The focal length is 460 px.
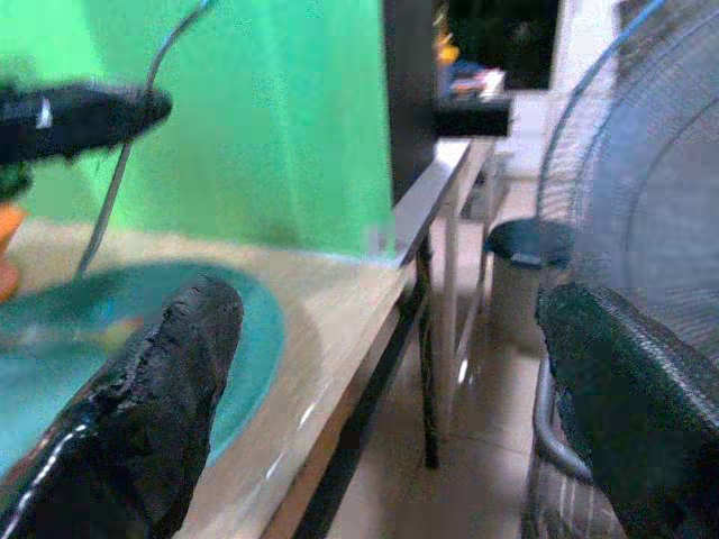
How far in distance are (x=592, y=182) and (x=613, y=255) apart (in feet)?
0.23

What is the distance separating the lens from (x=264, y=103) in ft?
1.16

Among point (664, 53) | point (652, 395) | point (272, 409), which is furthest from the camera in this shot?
point (664, 53)

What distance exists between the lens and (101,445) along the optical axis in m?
0.06

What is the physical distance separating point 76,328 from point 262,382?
0.17 m

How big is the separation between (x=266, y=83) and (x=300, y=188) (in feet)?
0.28

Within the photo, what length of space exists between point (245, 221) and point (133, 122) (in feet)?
0.73

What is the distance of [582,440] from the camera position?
8.4 cm

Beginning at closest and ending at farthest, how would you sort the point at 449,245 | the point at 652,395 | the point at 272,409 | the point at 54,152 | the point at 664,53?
1. the point at 652,395
2. the point at 54,152
3. the point at 272,409
4. the point at 664,53
5. the point at 449,245

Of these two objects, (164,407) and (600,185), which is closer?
(164,407)

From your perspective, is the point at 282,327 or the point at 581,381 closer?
the point at 581,381

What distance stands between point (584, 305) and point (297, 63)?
30.0 cm

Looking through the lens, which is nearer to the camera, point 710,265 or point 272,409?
point 272,409

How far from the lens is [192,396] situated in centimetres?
7.4

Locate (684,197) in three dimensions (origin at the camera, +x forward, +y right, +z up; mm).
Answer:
(365, 266, 57)

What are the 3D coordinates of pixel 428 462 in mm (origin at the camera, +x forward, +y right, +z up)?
(900, 143, -387)

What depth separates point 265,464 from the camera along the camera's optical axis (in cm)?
21.7

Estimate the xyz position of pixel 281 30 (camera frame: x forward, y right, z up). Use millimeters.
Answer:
(319, -53, 167)

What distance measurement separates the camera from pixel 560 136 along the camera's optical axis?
1.376ft

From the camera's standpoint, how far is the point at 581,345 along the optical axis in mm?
83

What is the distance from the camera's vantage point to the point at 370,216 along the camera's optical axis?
1.206 ft

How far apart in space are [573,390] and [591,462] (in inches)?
0.50

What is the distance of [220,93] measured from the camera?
1.200 feet
